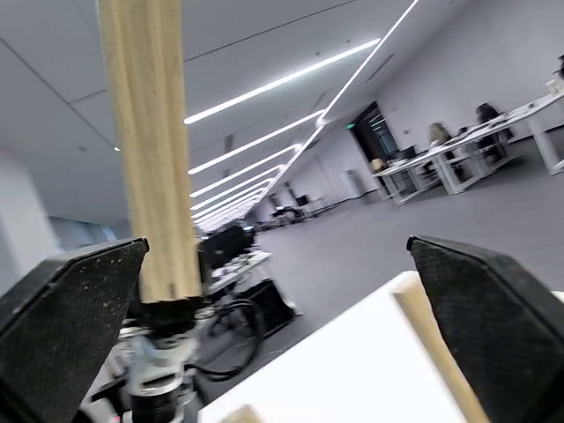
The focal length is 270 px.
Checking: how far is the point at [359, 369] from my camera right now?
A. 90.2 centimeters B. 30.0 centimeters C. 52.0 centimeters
C. 52.0 centimeters
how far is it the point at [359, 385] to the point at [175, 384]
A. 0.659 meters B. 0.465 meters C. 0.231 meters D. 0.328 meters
D. 0.328 meters
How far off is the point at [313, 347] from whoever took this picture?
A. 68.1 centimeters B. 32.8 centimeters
A. 68.1 centimeters
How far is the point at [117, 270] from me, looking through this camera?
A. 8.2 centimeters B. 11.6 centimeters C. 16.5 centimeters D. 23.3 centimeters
A. 8.2 centimeters
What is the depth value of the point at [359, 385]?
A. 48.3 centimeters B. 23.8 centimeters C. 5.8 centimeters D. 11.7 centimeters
A. 48.3 centimeters
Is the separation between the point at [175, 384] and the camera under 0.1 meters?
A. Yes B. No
B. No
